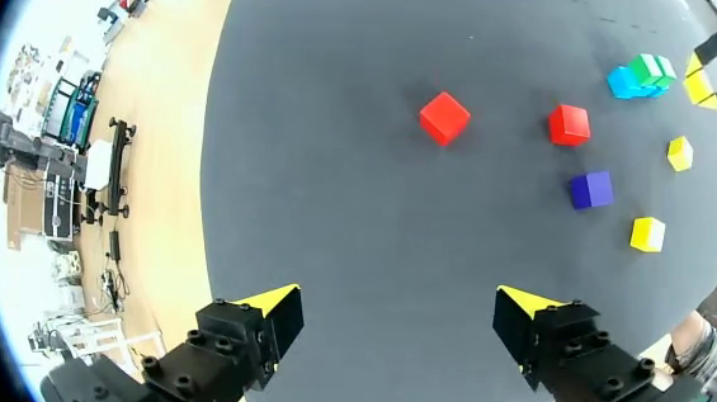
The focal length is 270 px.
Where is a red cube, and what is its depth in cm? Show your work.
Pixel: (442, 117)
Endpoints: (429, 103), (459, 133)
Size in the image = sqrt((459 - 429)**2 + (133 - 103)**2) = 42 px
True size ~ 3.5 cm
Distance from the camera = focal length * true size / size in the image = 270 * 3.5 / 42 = 22.5 cm
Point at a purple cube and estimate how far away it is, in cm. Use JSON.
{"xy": [592, 189], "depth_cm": 18.9}
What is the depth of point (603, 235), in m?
0.210
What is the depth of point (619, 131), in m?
0.223
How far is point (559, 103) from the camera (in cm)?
23.3
